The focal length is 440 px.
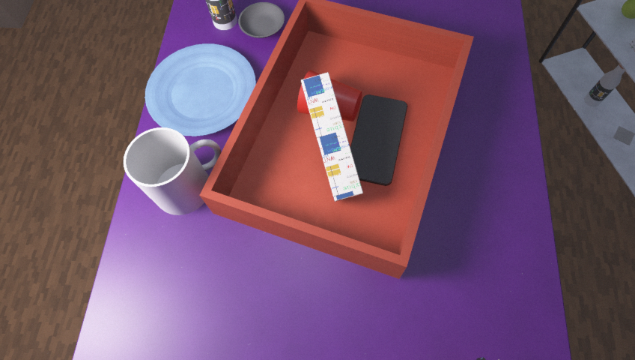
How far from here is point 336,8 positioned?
2.481 feet

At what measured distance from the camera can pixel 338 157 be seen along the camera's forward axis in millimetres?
647

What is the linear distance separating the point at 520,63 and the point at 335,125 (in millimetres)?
381

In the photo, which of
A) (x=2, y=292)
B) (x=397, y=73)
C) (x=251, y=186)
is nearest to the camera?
(x=251, y=186)

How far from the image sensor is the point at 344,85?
70.6 cm

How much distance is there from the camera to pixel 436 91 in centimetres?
76.6

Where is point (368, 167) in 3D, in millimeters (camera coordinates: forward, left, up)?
(702, -81, 20)

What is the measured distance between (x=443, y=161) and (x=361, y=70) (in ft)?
0.722

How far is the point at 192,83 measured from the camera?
791 mm

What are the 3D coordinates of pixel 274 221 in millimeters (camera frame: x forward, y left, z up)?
(605, 59, -57)

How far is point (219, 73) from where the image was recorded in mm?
799

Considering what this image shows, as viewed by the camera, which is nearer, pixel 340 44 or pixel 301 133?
pixel 301 133

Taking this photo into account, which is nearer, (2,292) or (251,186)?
(251,186)

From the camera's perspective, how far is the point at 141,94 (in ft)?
6.133

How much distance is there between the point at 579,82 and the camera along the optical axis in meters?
1.801

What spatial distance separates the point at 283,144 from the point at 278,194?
90 millimetres

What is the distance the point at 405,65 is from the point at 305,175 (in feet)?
0.907

